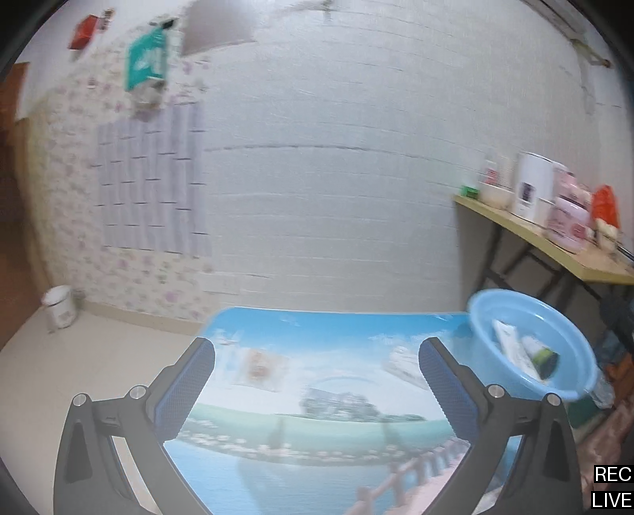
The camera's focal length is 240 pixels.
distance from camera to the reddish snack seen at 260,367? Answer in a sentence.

The camera is 0.313 m from the reddish snack seen at 260,367.

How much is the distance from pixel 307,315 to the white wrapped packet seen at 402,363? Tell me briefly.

roughly 0.191 m

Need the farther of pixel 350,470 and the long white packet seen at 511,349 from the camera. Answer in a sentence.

The long white packet seen at 511,349, it's more distant.

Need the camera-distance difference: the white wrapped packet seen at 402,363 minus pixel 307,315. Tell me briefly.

Just about -0.128 m.

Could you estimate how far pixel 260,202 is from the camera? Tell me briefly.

0.796 m, roughly.

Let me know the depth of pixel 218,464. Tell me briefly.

0.174 m, roughly.

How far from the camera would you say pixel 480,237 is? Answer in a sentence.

That's 0.820 m.

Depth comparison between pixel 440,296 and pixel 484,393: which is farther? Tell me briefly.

Pixel 440,296.

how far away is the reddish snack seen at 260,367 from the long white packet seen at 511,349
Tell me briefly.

Close to 0.383 m.

